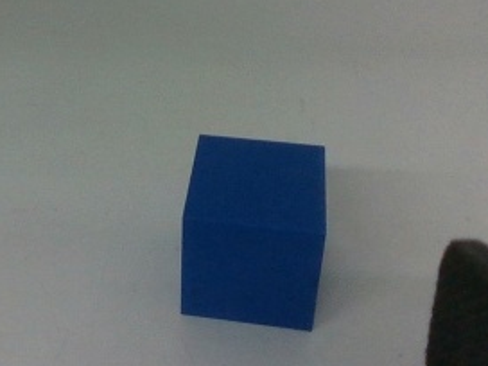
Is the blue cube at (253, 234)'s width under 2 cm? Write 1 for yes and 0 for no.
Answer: 0
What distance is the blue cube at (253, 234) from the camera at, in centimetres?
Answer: 27.8
